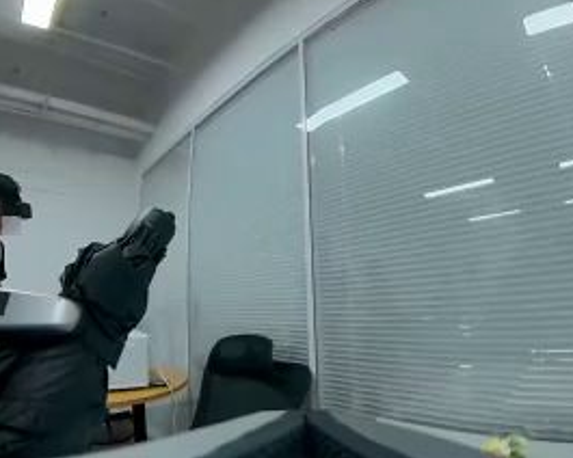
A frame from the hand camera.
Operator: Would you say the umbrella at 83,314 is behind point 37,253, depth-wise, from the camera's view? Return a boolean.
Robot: False
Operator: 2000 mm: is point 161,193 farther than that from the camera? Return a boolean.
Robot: True
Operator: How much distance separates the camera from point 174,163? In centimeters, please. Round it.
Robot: 252 cm.
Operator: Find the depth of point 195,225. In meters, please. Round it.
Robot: 2.09 m.
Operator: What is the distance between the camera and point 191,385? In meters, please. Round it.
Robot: 1.91 m.
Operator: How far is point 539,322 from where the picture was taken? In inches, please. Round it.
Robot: 26 in.
